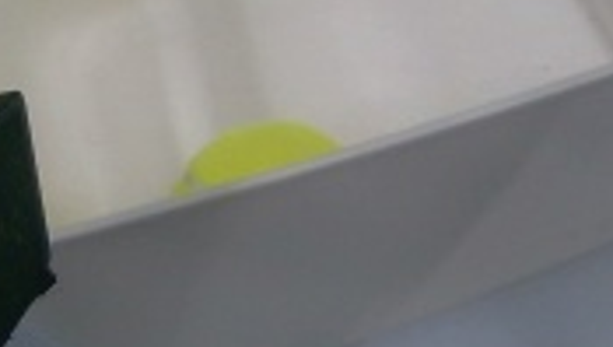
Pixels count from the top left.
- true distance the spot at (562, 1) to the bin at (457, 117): 0.228 m
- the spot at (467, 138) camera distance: 0.129 m
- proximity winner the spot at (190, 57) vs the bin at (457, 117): the bin at (457, 117)
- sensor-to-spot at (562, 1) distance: 0.324 m
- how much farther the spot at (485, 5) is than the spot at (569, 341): 0.068 m
